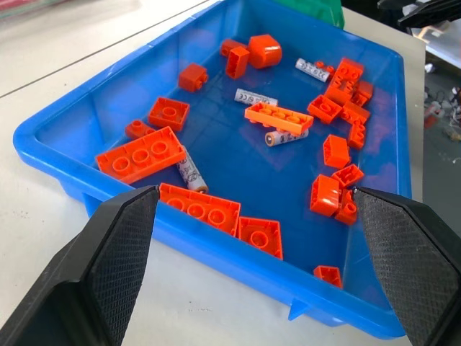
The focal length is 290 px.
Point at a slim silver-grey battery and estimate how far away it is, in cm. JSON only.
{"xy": [191, 176], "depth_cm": 21.6}
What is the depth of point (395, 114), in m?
0.253
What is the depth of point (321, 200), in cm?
22.3
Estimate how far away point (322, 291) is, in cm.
13.4
